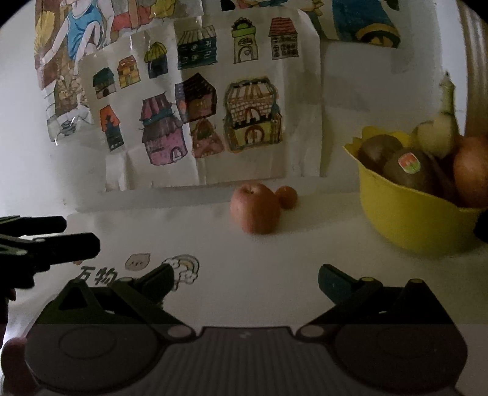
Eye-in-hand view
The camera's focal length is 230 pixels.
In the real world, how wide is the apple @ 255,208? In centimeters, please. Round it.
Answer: The estimated width of the apple @ 255,208 is 6 centimeters.
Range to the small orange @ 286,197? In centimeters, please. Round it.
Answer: Relative to the camera, the small orange @ 286,197 sits at a depth of 32 centimeters.
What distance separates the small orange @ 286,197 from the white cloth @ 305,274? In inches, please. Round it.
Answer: The Euclidean distance from the small orange @ 286,197 to the white cloth @ 305,274 measures 5 inches.
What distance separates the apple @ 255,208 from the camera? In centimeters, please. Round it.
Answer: Along the camera's viewing axis, the apple @ 255,208 is 27 centimeters out.
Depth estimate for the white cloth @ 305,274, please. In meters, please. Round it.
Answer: The estimated depth of the white cloth @ 305,274 from the camera is 0.23 meters.
